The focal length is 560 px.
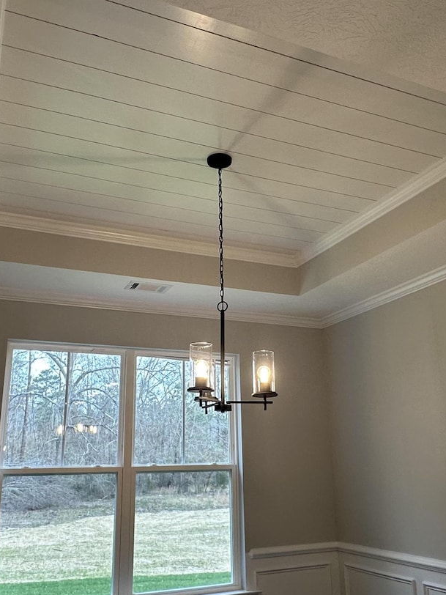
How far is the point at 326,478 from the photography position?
164 inches

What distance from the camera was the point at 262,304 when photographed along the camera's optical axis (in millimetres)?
3987

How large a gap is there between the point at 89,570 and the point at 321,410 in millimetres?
1977

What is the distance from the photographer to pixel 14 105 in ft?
7.29

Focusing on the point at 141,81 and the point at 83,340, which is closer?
the point at 141,81

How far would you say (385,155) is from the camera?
2.60 metres

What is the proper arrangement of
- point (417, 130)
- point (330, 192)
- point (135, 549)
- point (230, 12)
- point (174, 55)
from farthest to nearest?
1. point (135, 549)
2. point (330, 192)
3. point (417, 130)
4. point (174, 55)
5. point (230, 12)

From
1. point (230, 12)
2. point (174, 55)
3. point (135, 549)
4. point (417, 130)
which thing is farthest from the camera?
point (135, 549)

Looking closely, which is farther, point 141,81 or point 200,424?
point 200,424

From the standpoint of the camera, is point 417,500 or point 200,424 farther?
point 200,424

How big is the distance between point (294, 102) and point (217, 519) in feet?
9.37

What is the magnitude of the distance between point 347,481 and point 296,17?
3393mm

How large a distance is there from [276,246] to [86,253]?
4.00 ft

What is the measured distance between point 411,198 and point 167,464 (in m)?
2.34

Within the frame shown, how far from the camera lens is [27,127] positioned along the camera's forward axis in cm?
236

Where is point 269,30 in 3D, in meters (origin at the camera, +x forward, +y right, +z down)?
(1.48, 0.12, -0.71)

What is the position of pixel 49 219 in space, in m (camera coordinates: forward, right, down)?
(3.18, -0.99, -0.45)

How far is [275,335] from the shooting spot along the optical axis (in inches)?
169

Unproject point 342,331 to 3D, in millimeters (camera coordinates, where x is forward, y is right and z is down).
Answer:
(4241, 913, 260)

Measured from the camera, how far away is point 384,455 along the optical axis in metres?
3.69

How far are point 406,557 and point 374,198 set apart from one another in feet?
7.13

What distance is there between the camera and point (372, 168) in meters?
2.70

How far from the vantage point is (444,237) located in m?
2.84
